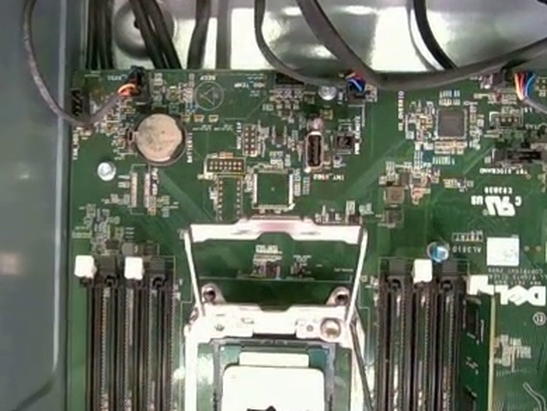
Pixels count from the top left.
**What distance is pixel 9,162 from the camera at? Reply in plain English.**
It's 18.9 centimeters away.

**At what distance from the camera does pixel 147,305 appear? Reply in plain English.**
Roughly 23.4 centimeters.

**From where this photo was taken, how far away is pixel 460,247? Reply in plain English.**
Depth: 23.6 centimeters.

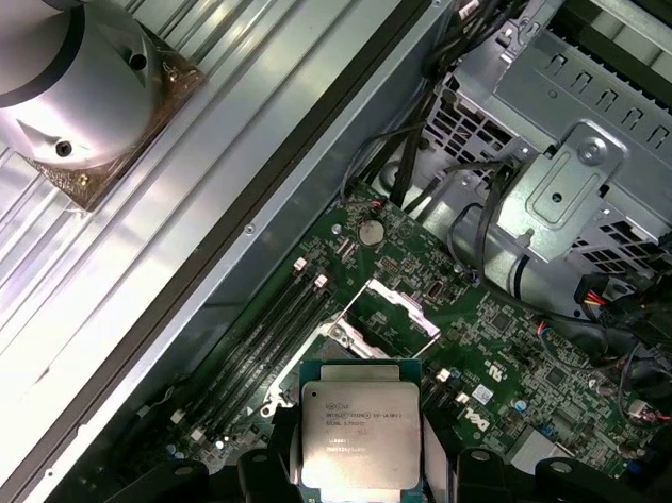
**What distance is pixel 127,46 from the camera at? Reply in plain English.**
It's 33.7 centimeters away.

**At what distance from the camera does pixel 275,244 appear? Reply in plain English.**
Roughly 28.4 centimeters.

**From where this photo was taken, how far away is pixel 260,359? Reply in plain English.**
Depth: 32.7 centimeters.

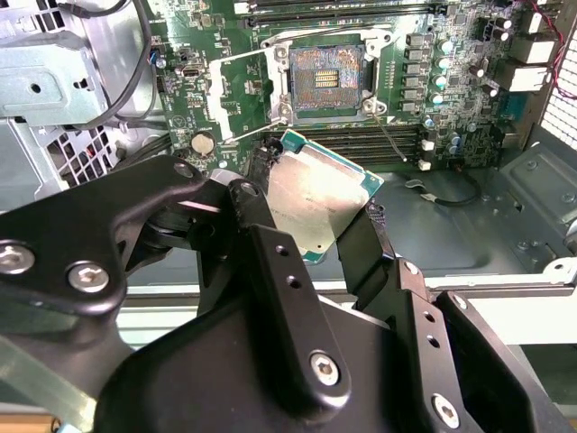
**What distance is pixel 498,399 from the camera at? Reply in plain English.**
It's 8.8 centimeters away.

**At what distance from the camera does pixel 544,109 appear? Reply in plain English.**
Roughly 26.7 centimeters.

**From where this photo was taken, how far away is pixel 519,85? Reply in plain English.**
Depth: 26.5 centimeters.

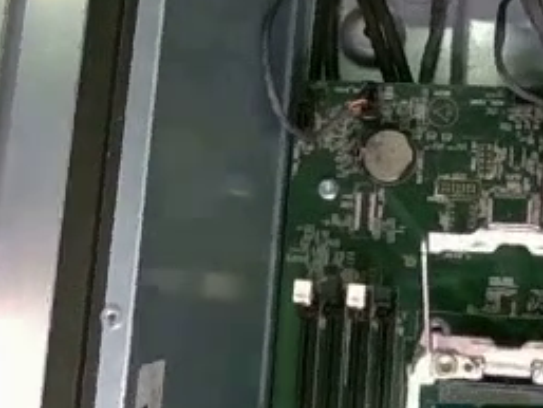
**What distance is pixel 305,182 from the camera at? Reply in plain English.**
It's 33.4 centimeters away.

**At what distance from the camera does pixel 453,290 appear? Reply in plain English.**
Roughly 32.0 centimeters.

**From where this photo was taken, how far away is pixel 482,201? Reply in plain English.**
Depth: 31.8 centimeters.

